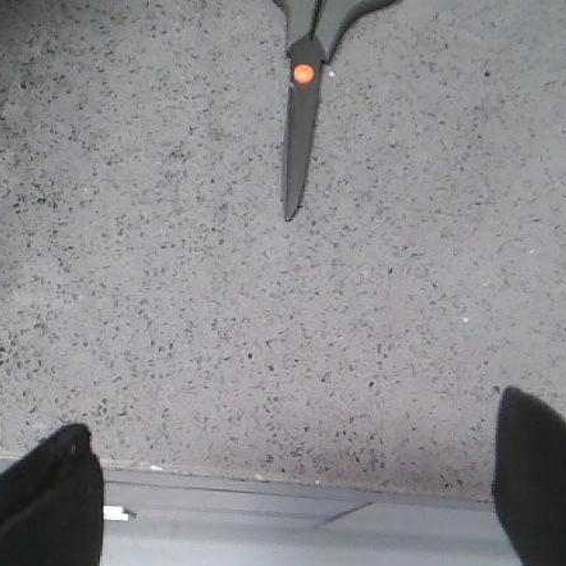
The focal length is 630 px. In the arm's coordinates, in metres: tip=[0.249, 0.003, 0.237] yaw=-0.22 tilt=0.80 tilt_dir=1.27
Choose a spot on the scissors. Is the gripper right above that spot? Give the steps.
Scissors: pixel (301, 90)
Going straight down, the gripper lands at: (281, 527)
Error right in the picture ≈ 0.013 m
Error up in the picture ≈ 0.205 m
Picture right, in the arm's axes = (cos(yaw), sin(yaw)) = (cos(-0.22), sin(-0.22)) = (0.976, -0.218)
Picture up, in the arm's axes = (-sin(yaw), cos(yaw)) = (0.218, 0.976)
Move = error right · picture right + error up · picture up = 0.013 · (0.976, -0.218) + 0.205 · (0.218, 0.976) = (0.057, 0.197) m
New position = tip + move = (0.249, 0.003) + (0.057, 0.197) = (0.306, 0.200) m
Distance to move = √(0.057² + 0.197²) = 0.205 m
Lined up (within 0.02 m)? 0.205 ≥ 0.02, so no
